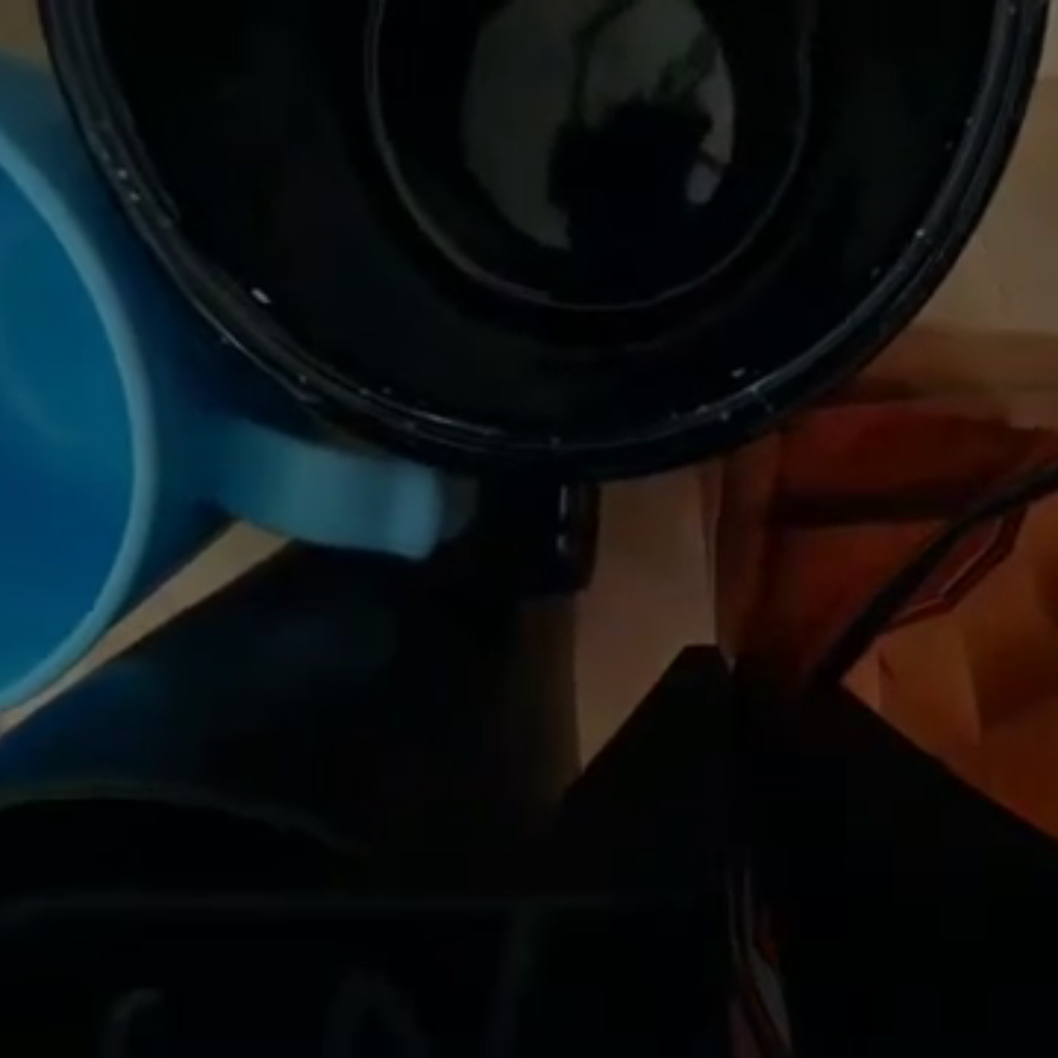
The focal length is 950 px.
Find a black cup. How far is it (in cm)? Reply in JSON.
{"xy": [562, 224], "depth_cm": 19.1}
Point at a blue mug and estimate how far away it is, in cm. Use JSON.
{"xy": [1, 436], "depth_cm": 16.7}
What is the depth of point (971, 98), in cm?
9.9
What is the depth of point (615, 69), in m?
0.18
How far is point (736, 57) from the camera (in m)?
0.18
